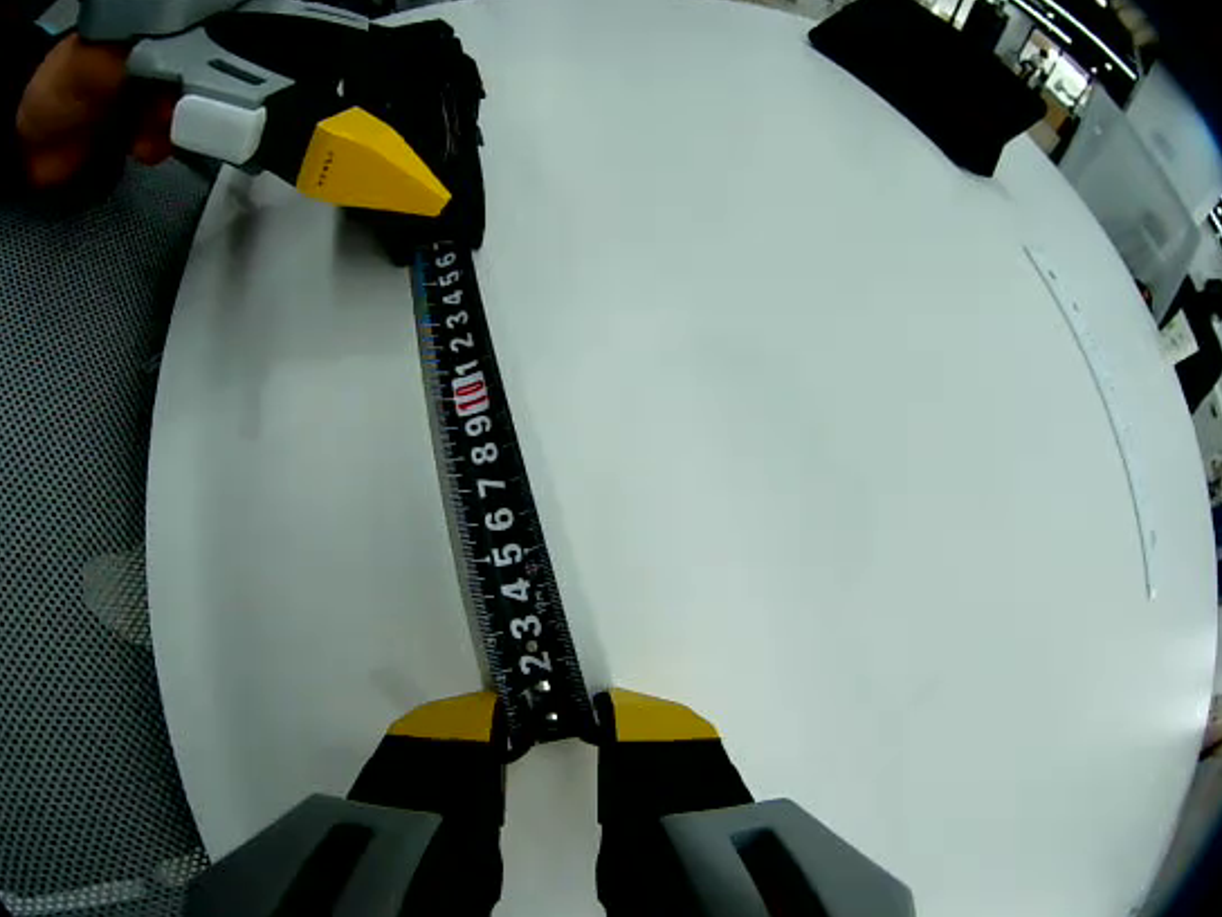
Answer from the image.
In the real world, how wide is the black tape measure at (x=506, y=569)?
2.3 centimeters

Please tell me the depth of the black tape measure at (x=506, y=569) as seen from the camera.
11.8 centimeters

